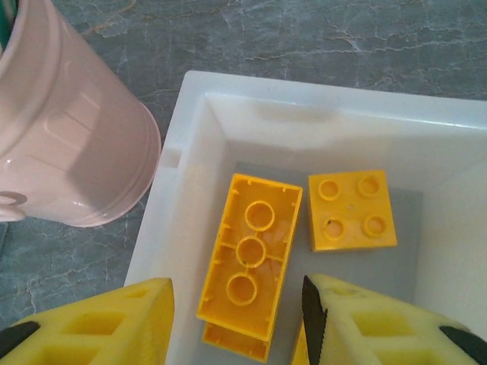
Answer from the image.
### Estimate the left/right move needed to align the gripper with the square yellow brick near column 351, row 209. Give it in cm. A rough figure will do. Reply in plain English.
5 cm right, more or less.

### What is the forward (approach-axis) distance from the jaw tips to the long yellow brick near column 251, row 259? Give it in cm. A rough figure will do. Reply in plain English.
Close to 4 cm.

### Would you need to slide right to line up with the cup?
no

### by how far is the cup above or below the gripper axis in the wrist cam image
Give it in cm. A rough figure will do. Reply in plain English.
Nudge it 3 cm up.

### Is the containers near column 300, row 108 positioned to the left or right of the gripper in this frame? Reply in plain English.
The containers? right.

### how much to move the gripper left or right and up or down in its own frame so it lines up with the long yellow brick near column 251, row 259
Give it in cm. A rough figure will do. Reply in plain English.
It's 1 cm right and 2 cm down in the gripper's frame.

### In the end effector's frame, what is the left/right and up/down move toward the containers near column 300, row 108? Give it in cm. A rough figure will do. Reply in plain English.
The sideways and vertical offset from the gripper's axis to the containers near column 300, row 108 is 2 cm right and 4 cm up.

